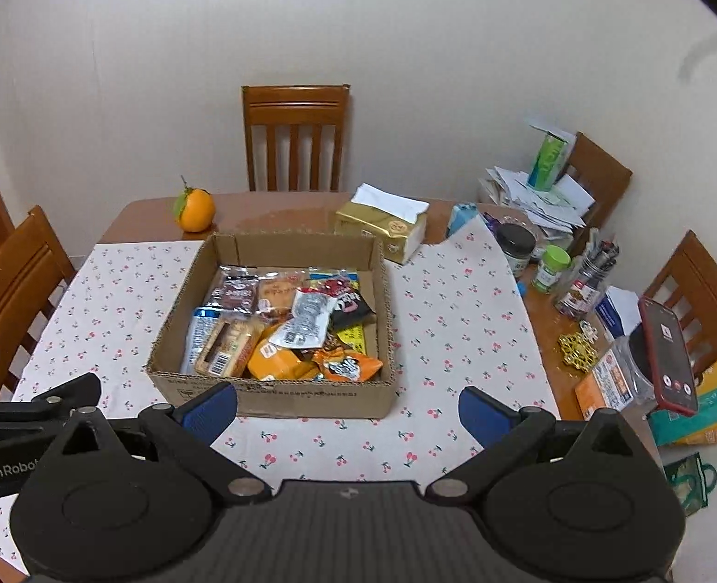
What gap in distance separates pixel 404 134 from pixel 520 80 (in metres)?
0.548

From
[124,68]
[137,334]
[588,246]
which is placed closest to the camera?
[137,334]

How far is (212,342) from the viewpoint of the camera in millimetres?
366

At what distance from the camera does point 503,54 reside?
1007mm

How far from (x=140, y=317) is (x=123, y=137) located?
117.4 cm

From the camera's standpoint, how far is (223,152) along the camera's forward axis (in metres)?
1.237

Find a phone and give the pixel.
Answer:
[669, 356]

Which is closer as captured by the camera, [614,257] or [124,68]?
[614,257]

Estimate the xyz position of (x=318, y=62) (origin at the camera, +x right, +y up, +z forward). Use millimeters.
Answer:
(-135, 822, 1036)

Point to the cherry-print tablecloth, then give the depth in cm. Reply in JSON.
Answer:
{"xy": [454, 323], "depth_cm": 48.6}

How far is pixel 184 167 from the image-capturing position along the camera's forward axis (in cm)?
125.8

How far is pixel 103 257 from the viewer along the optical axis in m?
0.524

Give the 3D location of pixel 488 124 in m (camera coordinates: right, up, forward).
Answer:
(0.532, 0.682, 1.219)

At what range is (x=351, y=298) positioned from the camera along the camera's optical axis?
435 mm

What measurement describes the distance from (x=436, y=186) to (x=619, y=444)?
1.470 metres

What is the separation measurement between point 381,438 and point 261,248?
12.46 inches

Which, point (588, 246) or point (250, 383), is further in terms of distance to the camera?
point (588, 246)

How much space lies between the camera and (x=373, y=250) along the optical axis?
20.07 inches

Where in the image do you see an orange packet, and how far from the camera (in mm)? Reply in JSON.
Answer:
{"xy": [275, 363], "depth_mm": 362}

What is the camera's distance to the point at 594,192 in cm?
111.3

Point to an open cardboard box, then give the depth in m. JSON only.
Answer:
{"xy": [278, 400], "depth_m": 0.326}

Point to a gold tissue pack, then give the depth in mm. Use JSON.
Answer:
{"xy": [384, 224], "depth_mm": 547}
